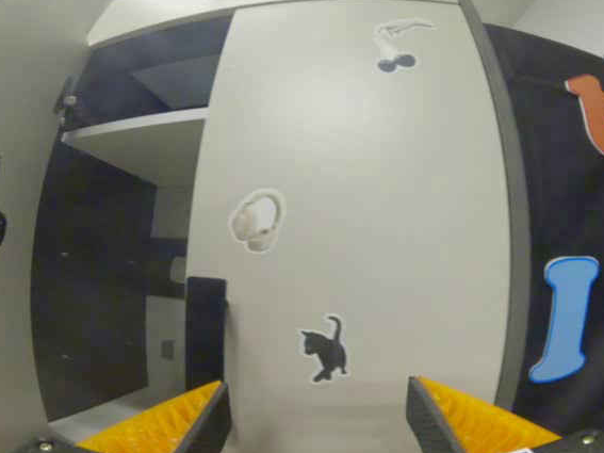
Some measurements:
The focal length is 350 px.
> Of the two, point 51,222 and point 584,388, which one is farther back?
point 584,388
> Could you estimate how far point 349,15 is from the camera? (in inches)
11.1 inches
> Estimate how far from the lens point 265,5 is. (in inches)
12.3 inches
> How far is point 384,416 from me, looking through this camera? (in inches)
8.3 inches
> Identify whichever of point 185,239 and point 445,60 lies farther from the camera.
point 185,239
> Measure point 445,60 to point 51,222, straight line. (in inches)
19.4 inches
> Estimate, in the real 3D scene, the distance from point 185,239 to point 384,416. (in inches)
18.9 inches
